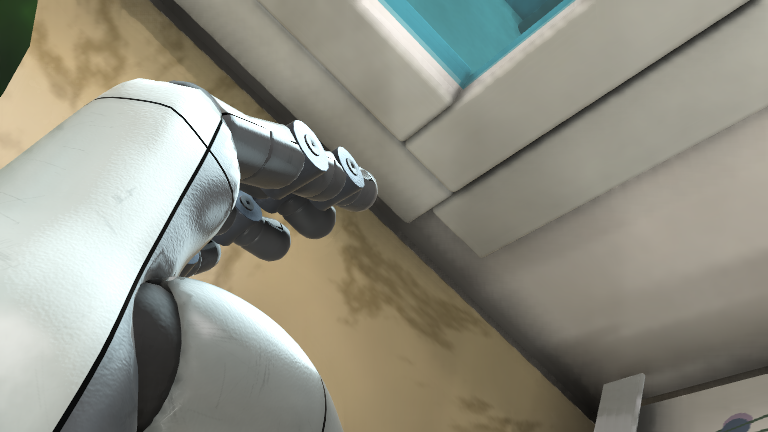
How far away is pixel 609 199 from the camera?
511 millimetres

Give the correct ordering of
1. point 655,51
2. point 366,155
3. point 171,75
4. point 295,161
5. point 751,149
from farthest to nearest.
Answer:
point 366,155 > point 171,75 > point 751,149 > point 655,51 > point 295,161

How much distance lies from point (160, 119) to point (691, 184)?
436 millimetres

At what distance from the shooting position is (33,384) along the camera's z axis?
74mm

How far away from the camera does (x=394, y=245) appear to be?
568 mm

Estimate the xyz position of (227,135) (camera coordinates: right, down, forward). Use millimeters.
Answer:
(-30, -16, 134)

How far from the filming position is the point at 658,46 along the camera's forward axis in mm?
397

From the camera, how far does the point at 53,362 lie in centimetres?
7.7

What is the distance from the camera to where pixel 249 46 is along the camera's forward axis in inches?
20.61

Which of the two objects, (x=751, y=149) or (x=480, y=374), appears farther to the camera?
(x=480, y=374)

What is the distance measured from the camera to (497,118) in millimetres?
469

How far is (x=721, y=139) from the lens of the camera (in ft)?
1.472

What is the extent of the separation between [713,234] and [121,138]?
18.65 inches

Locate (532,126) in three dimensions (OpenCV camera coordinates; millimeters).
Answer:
(99, -59, 462)

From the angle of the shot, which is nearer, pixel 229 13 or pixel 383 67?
pixel 383 67

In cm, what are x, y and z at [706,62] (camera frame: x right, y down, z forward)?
(18.5, -8.8, 40.0)

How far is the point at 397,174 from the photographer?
54.6 centimetres

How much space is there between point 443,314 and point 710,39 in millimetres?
287

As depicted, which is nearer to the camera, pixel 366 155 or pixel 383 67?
pixel 383 67

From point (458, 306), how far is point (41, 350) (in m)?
0.520

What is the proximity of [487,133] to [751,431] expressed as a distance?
25.4 centimetres

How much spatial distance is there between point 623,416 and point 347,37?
0.333m

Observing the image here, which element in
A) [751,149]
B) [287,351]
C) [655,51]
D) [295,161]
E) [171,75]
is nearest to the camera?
[287,351]
